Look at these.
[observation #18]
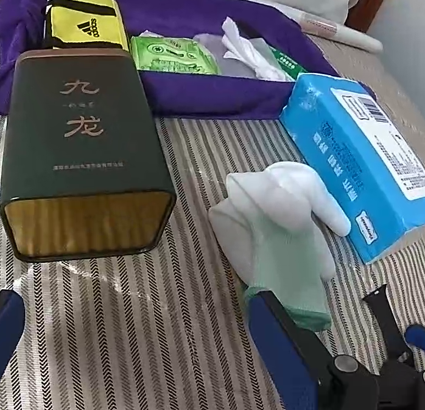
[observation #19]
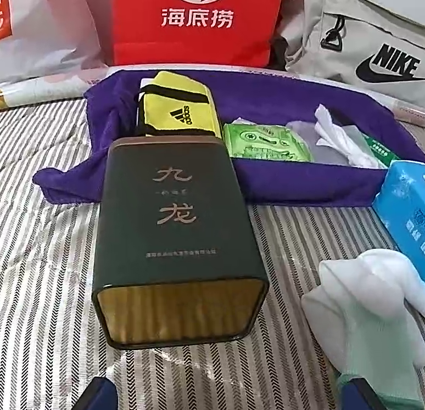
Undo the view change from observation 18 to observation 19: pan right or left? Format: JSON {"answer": "right"}
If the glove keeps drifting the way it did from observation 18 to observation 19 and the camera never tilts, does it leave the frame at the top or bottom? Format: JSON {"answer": "bottom"}
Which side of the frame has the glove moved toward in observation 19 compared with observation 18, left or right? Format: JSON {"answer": "right"}
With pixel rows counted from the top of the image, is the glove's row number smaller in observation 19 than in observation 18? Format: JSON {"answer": "no"}
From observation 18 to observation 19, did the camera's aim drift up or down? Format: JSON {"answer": "up"}
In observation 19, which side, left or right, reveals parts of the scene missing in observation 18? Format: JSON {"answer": "left"}
